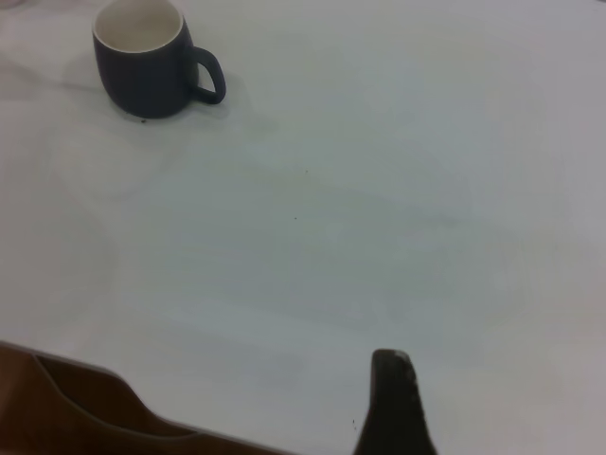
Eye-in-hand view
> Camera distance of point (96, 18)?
Point (96, 18) sits about 52.4 cm away.
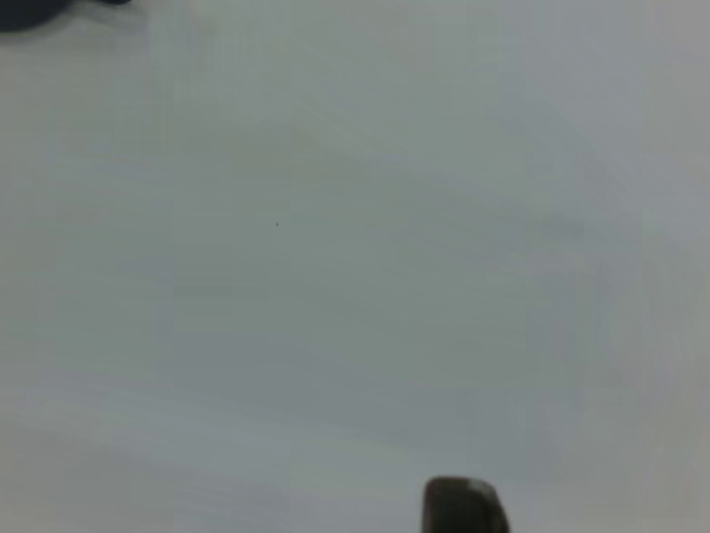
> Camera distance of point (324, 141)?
Point (324, 141) sits about 55.1 cm away.
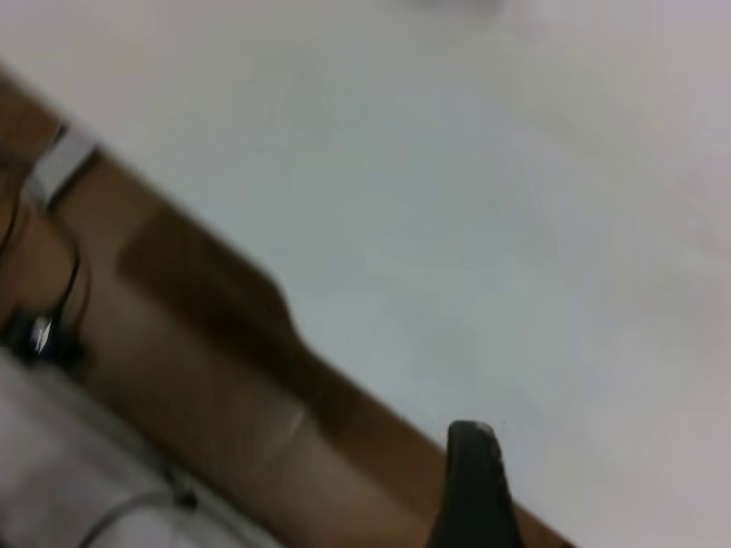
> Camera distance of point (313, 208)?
Point (313, 208) sits about 51.5 cm away.
